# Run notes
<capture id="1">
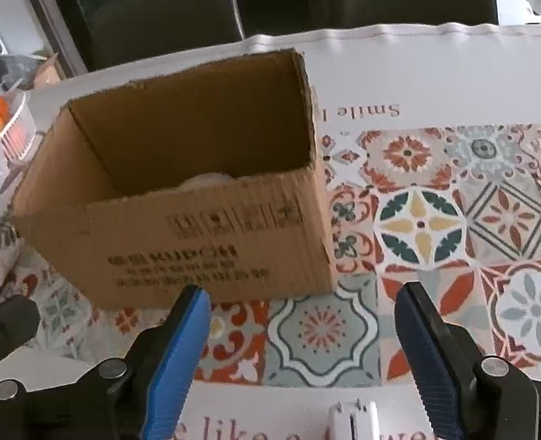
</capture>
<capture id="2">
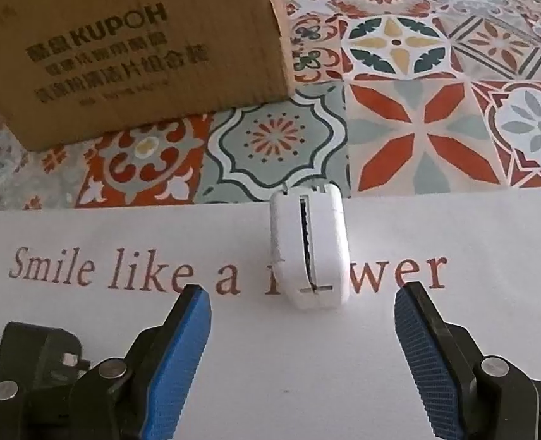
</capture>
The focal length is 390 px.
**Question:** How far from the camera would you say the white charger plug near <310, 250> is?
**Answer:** 14.8 cm

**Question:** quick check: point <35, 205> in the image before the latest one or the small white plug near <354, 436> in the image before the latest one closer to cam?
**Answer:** the small white plug near <354, 436> in the image before the latest one

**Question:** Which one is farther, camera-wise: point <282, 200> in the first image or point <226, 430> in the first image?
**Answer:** point <226, 430> in the first image

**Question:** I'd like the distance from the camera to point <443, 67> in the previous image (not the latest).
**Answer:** 49.7 cm

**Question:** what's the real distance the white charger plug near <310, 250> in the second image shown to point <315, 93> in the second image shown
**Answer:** 14.7 cm

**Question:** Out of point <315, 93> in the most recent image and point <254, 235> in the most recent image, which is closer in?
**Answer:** point <254, 235> in the most recent image

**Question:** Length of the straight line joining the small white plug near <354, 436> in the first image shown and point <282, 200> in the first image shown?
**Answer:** 15.2 cm

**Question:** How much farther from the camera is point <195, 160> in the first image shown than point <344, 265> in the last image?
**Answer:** 24.4 cm

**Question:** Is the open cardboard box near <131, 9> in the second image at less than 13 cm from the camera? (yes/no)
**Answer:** no

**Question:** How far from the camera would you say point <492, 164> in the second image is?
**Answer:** 20.1 cm

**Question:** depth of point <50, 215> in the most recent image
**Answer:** 24.8 cm

